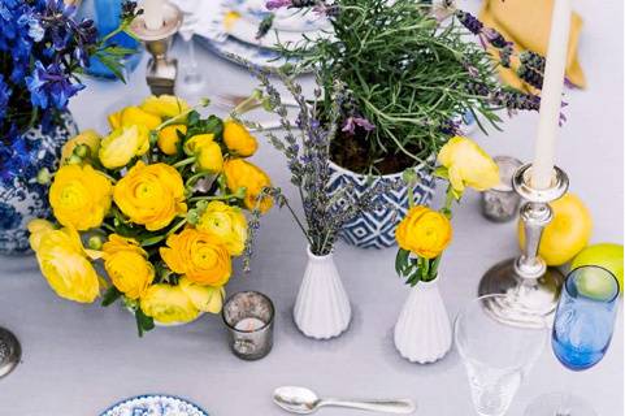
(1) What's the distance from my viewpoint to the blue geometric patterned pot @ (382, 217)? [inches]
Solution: About 61.2 in from the camera.
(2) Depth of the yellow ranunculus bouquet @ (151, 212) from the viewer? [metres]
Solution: Its depth is about 1.406 m.
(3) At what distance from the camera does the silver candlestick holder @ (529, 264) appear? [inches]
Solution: 59.5 in from the camera.
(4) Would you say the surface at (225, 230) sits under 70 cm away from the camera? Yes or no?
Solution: No
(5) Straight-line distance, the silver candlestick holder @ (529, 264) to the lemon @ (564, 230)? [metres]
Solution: They're about 0.066 m apart.
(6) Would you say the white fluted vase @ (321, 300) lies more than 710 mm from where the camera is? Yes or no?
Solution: Yes
